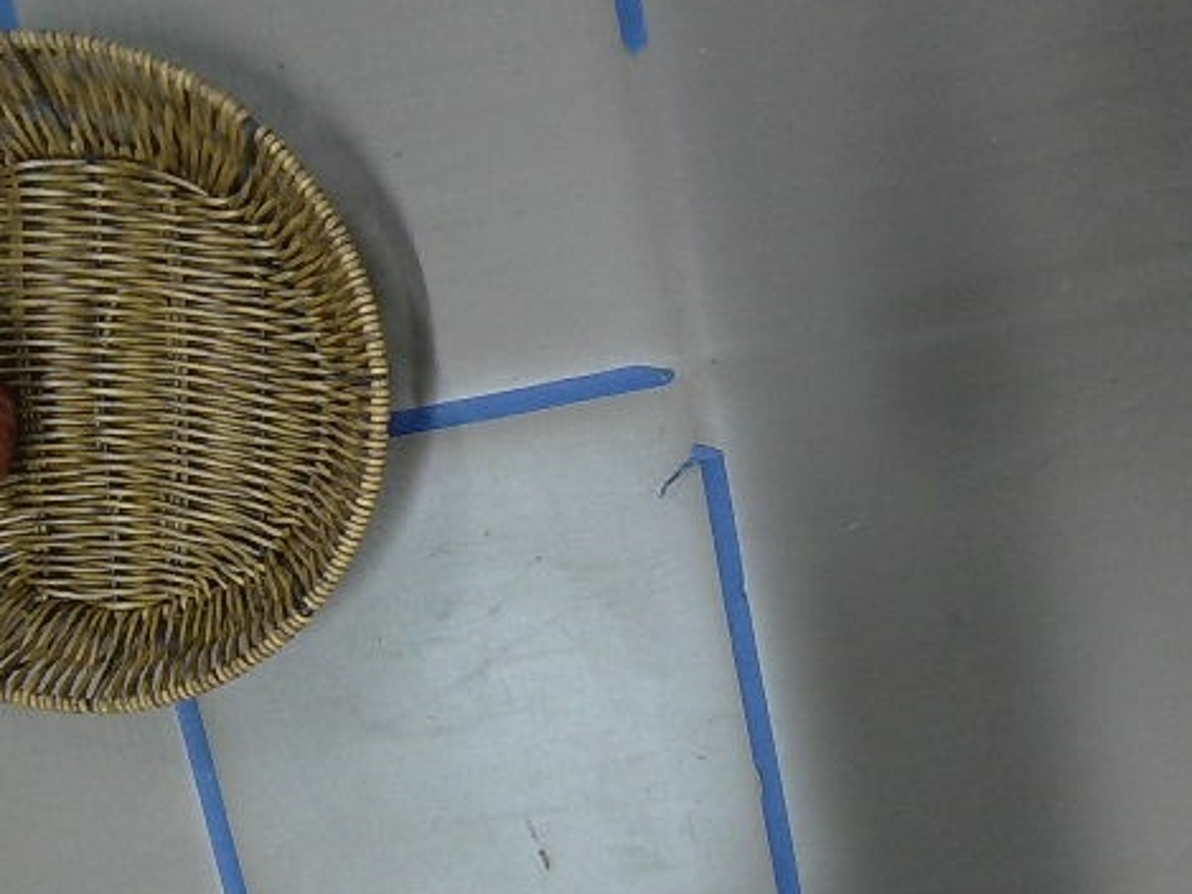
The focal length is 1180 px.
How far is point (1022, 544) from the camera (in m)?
0.47
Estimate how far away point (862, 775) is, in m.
0.48
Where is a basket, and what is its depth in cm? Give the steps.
Location: (95, 222)
Endpoints: (133, 52), (133, 709)
Span in pixels = 709 - 52 = 657 px
Actual span ≈ 24.5 cm
Depth = focal length × actual span / span in pixels = 1180 × 24.5 / 657 = 44.0 cm
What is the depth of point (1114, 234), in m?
0.45
